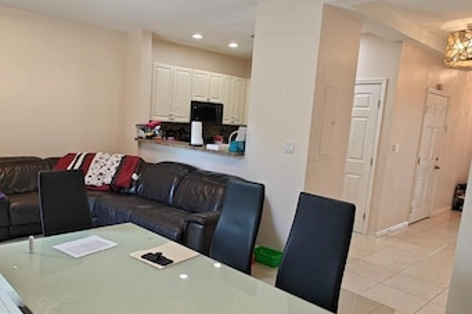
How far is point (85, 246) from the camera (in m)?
2.199
